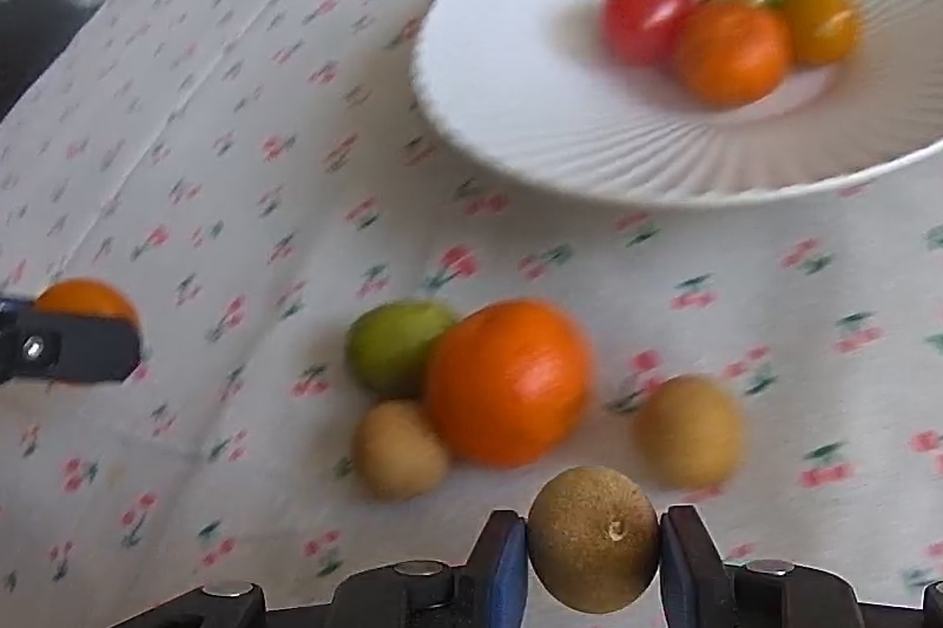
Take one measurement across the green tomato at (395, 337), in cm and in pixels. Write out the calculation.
Real span ≈ 3.0 cm
Edges: (367, 394), (414, 300)
Apparent span = √((414 − 367)² + (394 − 300)²) = 105 px
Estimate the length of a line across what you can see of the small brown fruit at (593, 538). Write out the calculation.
Real span ≈ 2.4 cm
Edges: (593, 467), (593, 614)
Apparent span = 614 − 467 = 147 px
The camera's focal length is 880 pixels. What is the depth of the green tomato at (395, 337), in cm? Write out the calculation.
Distance from the camera = focal length × real span / apparent span = 880 × 3.0 / 105 = 25.1 cm
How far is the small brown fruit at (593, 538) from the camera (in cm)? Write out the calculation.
Distance from the camera = focal length × real span / apparent span = 880 × 2.4 / 147 = 14.4 cm
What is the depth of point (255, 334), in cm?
28.4
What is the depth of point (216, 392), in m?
0.272
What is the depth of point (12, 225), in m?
0.378
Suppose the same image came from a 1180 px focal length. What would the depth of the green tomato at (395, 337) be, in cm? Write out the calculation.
Distance from the camera = focal length × real span / apparent span = 1180 × 3.0 / 105 = 33.7 cm
